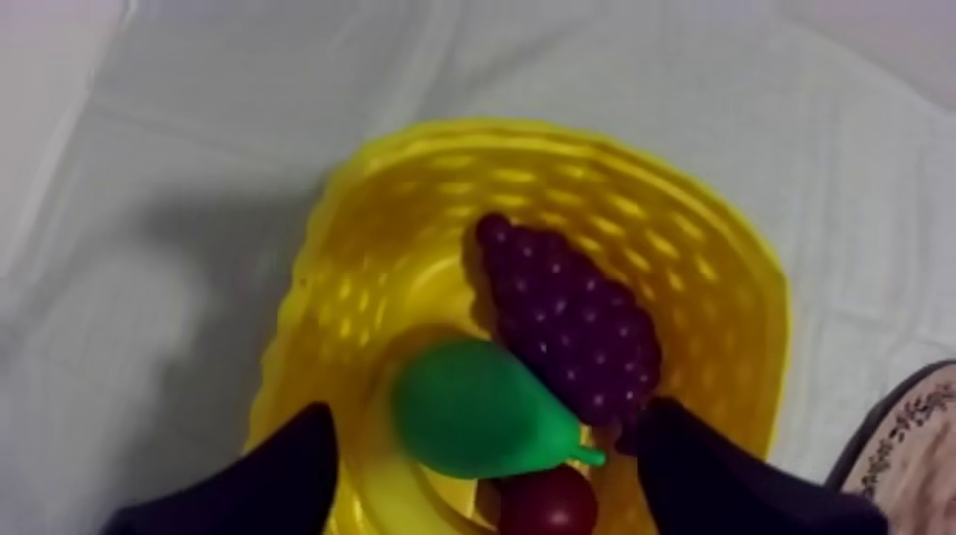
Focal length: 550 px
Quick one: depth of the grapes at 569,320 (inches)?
Roughly 9.9 in from the viewpoint.
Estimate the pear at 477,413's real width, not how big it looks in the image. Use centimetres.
7.9 cm or so.
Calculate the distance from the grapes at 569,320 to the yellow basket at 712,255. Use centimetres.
It comes to 7.2 cm.
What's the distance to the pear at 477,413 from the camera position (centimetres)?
It's about 23.3 cm away.
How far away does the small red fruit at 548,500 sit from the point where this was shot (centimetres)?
Roughly 23.7 cm.
